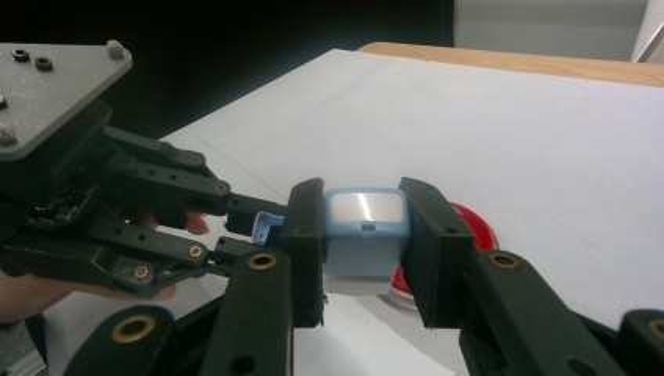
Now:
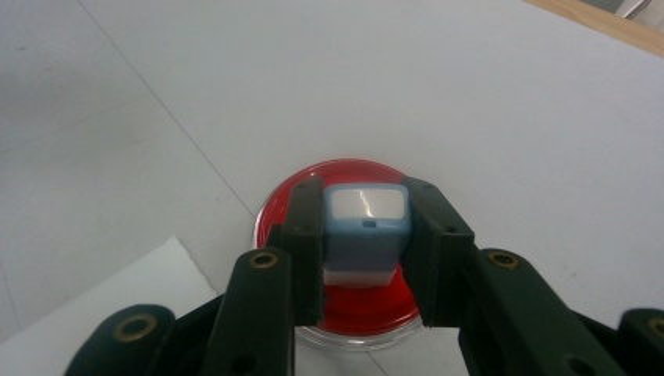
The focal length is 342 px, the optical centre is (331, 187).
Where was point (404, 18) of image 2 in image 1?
[429, 106]
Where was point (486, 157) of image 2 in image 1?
[509, 184]
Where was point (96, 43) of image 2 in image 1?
[231, 171]
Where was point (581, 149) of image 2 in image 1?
[581, 163]
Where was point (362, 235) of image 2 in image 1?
moved
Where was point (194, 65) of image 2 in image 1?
[296, 170]
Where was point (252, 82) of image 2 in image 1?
[336, 172]
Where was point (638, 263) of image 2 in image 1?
[639, 229]
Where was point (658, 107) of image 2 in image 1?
[639, 121]
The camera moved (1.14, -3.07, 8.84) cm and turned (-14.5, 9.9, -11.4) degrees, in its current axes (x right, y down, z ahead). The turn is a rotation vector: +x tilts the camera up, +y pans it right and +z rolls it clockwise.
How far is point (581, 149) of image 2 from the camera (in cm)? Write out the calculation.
Match in image 1: (581, 163)
Lens distortion: small
Corrected for the turn = (581, 163) rotated by (14.5, -9.9, 11.4) degrees = (514, 122)
Shift in x = 514 - 581 = -67 px
Pixels from centre = 514 - 331 = 183 px
Depth = (focal length * move right - pixels from centre * move ahead) / shift = (342 * 1.14 - 183 * 8.84) / (-67) = (389.88 - 1617.72) / (-67) = -1227.84 / (-67) = 18.3 cm
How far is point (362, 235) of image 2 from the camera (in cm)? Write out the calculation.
Match in image 1: it moved, so can't triangulate
Depth: about 8.5 cm
